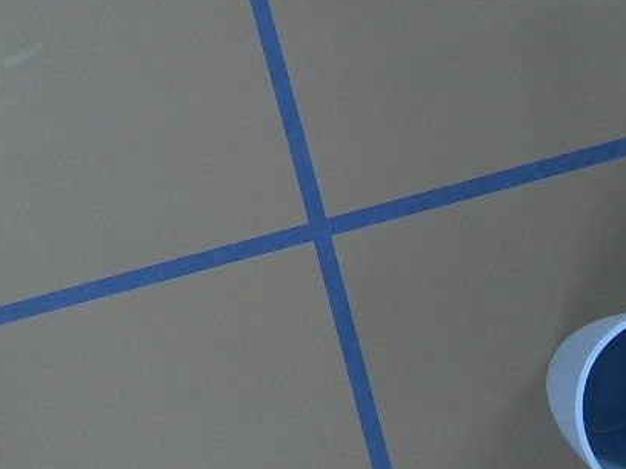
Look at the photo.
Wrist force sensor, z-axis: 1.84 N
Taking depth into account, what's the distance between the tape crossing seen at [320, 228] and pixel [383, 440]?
~0.119 m

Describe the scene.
A flat grey-brown surface is marked with two straight blue lines that cross near the middle of the view. A pale, rounded, cup-like object with a dark interior is partly visible at the lower right. The rest of the surface is mostly bare.

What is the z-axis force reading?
1.84 N

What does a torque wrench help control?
How tightly a bolt is turned

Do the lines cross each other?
Yes, they do.

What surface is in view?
It is a flat, plain grey-brown surface.

